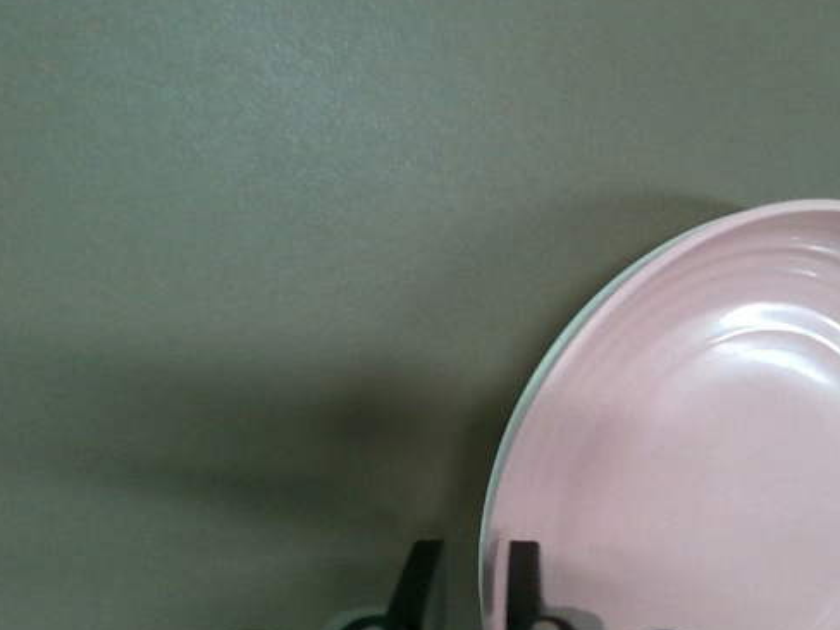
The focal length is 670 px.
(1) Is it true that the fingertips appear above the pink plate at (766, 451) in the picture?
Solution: No.
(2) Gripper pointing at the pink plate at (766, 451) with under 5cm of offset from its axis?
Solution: No
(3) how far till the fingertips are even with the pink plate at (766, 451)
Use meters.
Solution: Approx. 0.057m.
